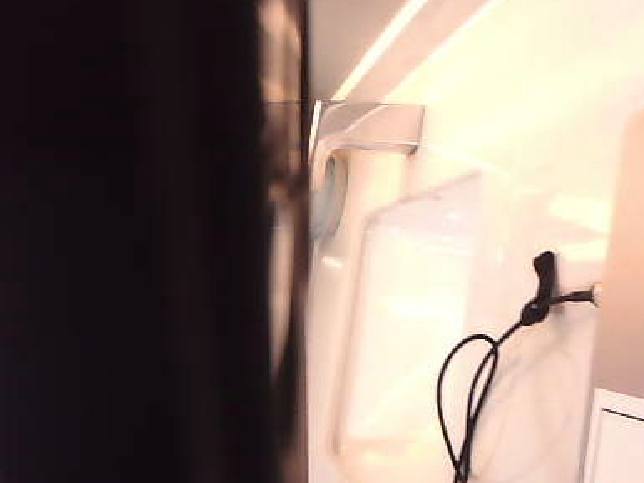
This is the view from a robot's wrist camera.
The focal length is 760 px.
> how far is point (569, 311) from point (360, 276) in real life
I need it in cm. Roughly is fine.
Roughly 53 centimeters.
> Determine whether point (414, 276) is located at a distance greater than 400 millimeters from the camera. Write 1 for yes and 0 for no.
1
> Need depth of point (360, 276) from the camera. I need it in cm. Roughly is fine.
I'd say 95 centimeters.
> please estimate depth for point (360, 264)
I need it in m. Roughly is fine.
I'd estimate 0.96 meters.
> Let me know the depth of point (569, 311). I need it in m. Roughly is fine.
Looks like 0.43 meters.
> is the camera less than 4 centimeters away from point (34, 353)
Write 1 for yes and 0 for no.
0
